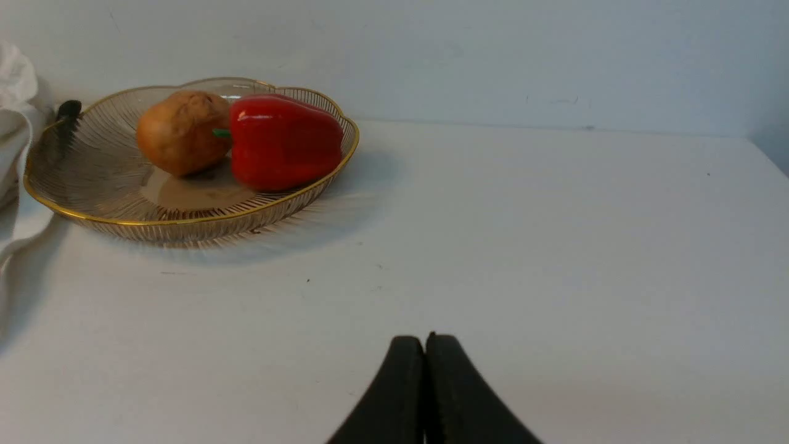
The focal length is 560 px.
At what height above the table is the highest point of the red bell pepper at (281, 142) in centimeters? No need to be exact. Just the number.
7

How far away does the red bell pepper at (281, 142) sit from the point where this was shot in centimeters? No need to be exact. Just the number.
42

